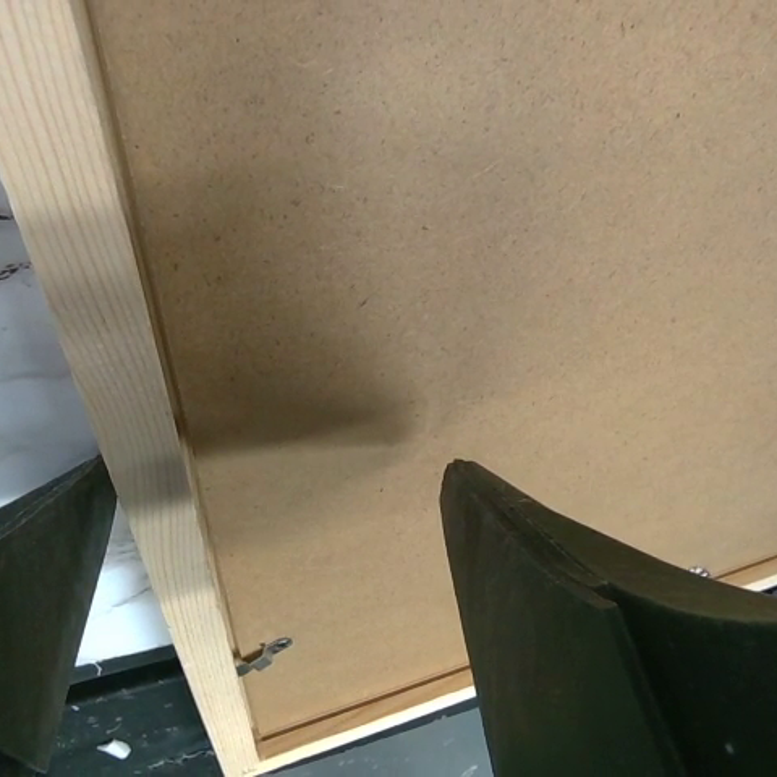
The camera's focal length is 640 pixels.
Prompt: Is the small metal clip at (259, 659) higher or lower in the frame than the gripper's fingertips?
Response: Lower

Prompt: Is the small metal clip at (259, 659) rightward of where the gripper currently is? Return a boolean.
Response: False

